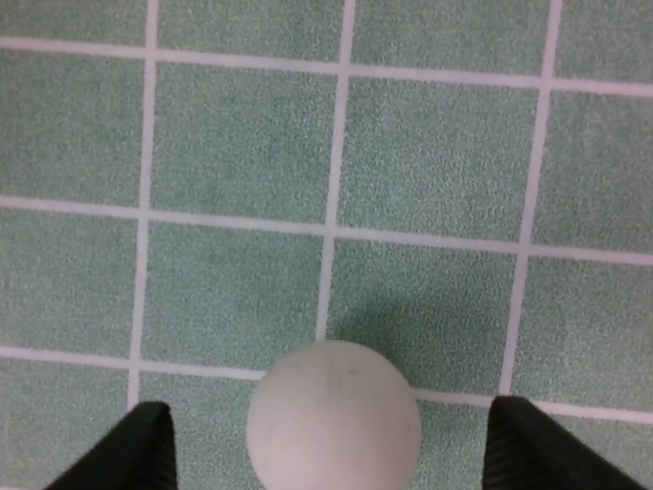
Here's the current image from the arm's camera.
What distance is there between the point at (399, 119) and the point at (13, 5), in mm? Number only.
102
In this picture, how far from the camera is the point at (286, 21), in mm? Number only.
182
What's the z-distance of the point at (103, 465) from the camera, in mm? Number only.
92
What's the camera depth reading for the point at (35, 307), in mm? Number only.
192
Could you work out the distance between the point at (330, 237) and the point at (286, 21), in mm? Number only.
55
